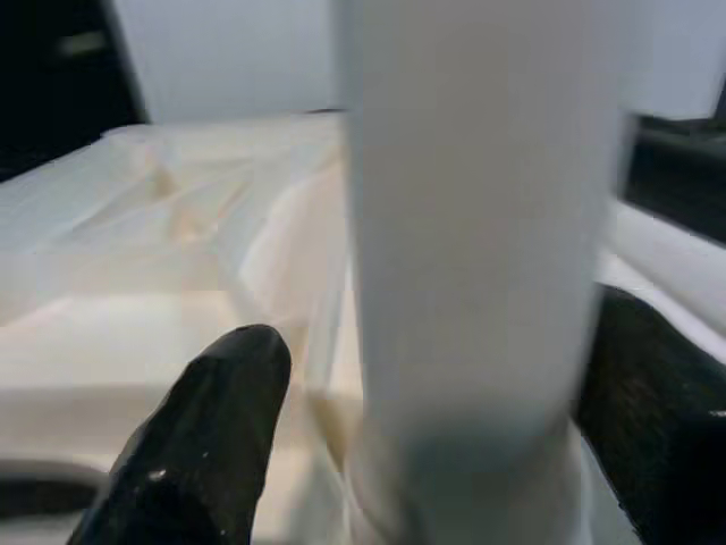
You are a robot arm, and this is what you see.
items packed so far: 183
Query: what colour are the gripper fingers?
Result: shiny black
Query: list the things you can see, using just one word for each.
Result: gripper, cylinder, plastic
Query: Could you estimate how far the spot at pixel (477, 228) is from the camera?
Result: 0.056 meters
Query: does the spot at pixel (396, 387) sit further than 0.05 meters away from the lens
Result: yep
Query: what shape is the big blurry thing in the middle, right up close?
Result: roughly a tall cylinder
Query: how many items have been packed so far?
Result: 183 items
